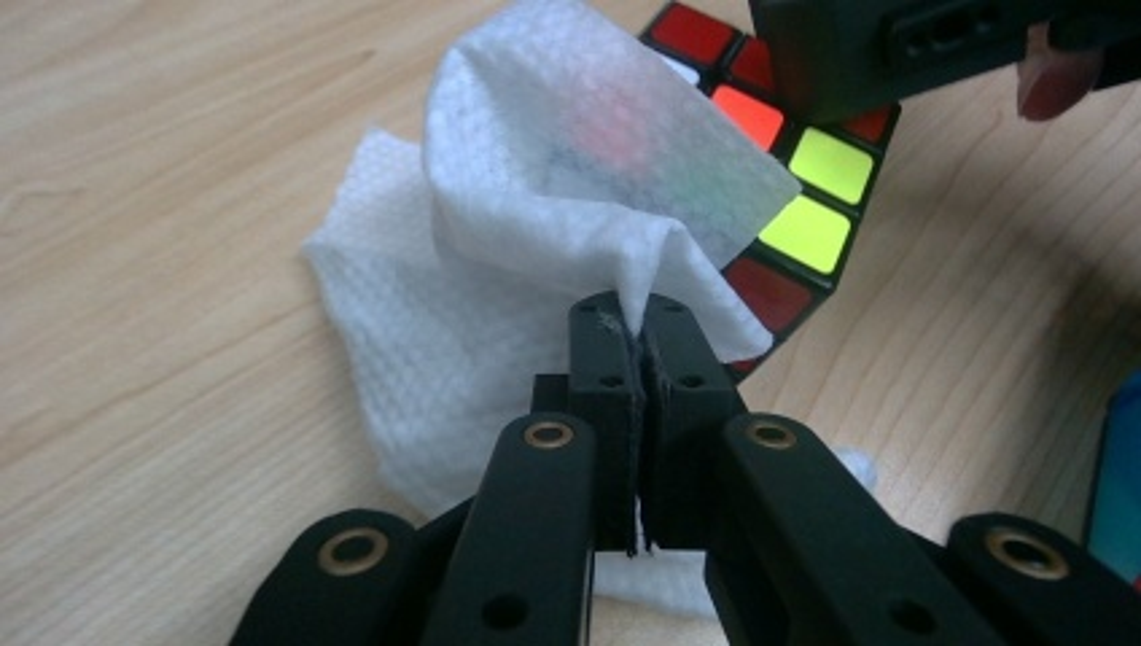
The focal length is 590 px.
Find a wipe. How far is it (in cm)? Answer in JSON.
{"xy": [614, 149], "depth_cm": 11.5}
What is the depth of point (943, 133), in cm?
20.4
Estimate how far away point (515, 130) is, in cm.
10.3
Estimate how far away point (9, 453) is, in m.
0.122
